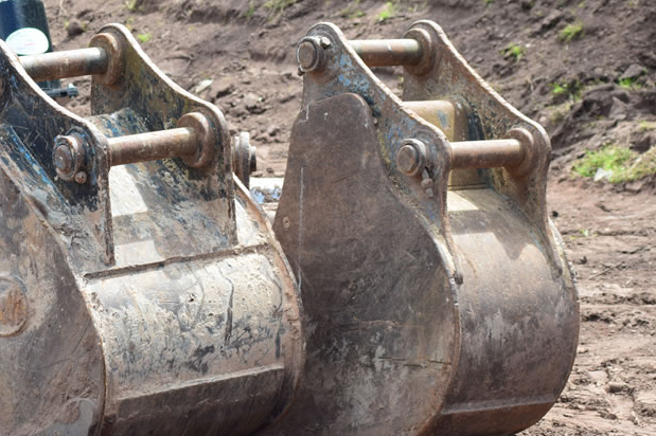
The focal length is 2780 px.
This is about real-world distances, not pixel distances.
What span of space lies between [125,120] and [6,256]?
98 centimetres

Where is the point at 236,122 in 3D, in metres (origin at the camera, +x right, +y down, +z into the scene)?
(-0.70, -0.73, 21.25)

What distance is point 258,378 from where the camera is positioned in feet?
25.0

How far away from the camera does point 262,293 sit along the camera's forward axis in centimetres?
766

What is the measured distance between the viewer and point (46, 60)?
8004 mm

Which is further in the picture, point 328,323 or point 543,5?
point 543,5

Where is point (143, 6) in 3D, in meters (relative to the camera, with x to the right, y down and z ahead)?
(-1.77, -2.03, 26.71)

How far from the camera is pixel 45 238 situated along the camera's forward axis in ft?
23.4

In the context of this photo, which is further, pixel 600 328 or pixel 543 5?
pixel 543 5

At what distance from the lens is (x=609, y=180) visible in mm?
17129

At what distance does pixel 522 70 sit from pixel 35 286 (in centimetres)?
1294

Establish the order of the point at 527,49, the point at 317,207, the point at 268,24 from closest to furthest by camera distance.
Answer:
the point at 317,207 → the point at 527,49 → the point at 268,24

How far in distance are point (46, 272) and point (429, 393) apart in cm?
115

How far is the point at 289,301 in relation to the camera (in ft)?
25.5

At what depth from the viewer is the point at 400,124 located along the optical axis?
7.86 m

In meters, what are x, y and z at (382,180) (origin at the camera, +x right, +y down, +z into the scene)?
(0.15, -0.11, 7.90)

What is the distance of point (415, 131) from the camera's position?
25.5ft

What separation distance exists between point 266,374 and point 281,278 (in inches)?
11.5

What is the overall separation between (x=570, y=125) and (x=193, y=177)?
35.4 ft

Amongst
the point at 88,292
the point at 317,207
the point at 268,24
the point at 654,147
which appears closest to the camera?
the point at 88,292

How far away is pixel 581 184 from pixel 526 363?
31.6 ft

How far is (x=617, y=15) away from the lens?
19949 millimetres

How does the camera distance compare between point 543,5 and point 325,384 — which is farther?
point 543,5
